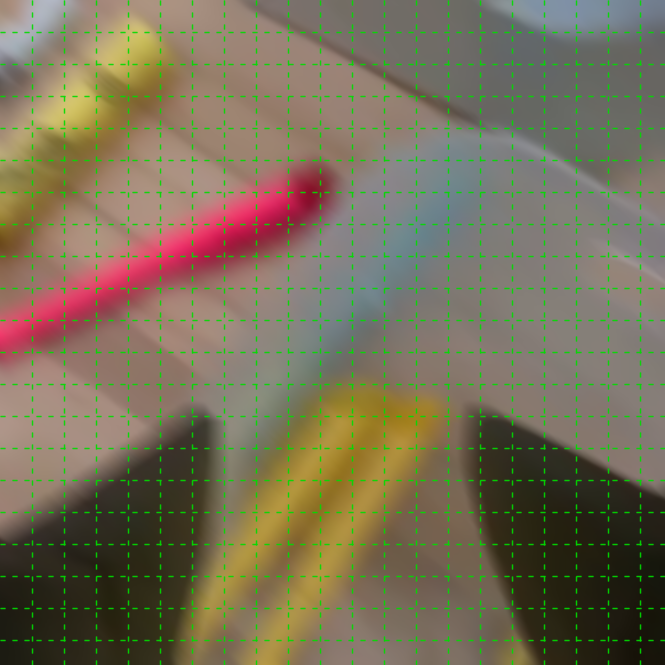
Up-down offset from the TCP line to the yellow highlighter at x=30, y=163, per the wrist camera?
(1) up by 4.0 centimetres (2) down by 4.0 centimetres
(1)
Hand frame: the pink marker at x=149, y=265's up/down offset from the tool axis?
Up by 0.9 centimetres
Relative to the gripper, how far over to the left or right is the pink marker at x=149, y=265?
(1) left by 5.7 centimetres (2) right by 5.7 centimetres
(1)
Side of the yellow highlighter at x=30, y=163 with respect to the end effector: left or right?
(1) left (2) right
(1)
